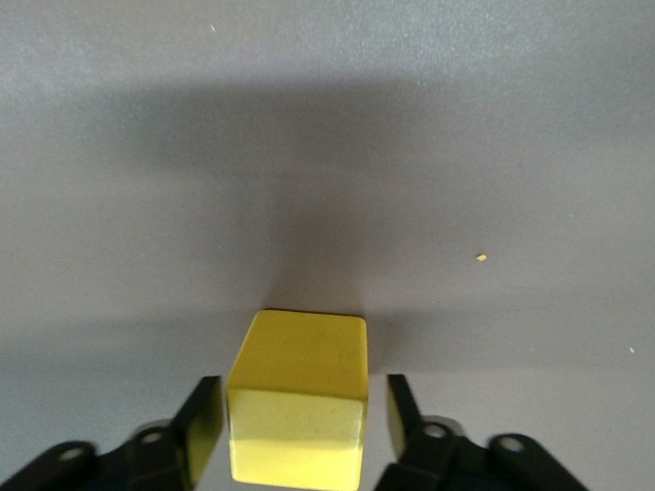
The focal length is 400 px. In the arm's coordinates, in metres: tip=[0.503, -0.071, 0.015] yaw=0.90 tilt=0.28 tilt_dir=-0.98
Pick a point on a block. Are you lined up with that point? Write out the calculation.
Block: at (297, 409)
Spot straight below the gripper: (303, 391)
Gap right in the image ≈ 0.002 m
Gap up in the image ≈ 0.014 m (measured in the arm's xy plane; from this camera angle, the point appears below the landing spot)
Image right, in the arm's axes = (cos(yaw), sin(yaw)) = (cos(0.90), sin(0.90)) = (0.622, 0.783)
Image up, in the arm's axes = (-sin(yaw), cos(yaw)) = (-0.783, 0.622)
Move = gap right × image right + gap up × image up = 0.002 × (0.622, 0.783) + 0.014 × (-0.783, 0.622) = (-0.010, 0.010) m
Target = tip + move = (0.503, -0.071) + (-0.010, 0.010) = (0.493, -0.061) m
Length of the move = √((-0.010)² + 0.010²) = 0.014 m
Lined up (within 0.02 m)? 0.014 < 0.02, so yes
